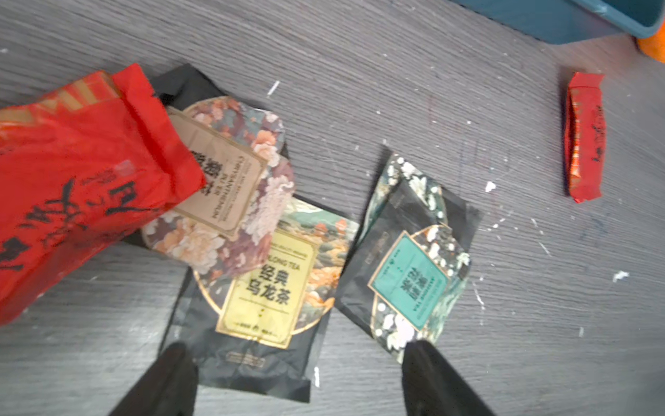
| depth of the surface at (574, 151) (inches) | 13.0 |
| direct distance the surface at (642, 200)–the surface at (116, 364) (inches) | 20.8 |
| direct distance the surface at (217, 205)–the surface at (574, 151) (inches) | 12.4 |
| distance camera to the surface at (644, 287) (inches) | 17.6 |
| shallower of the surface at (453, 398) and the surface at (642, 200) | surface at (453, 398) |
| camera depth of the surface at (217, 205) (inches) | 6.0 |
